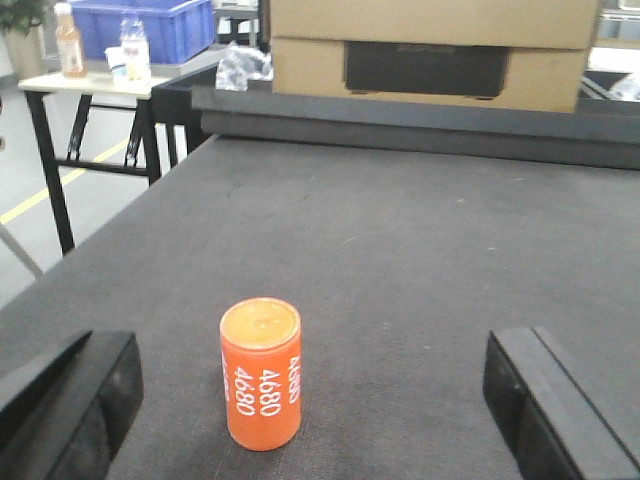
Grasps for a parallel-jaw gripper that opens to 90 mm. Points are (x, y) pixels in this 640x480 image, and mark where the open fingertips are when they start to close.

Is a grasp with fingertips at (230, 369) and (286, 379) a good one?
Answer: No

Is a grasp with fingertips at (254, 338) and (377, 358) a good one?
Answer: No

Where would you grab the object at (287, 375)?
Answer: [[204, 366], [317, 357]]

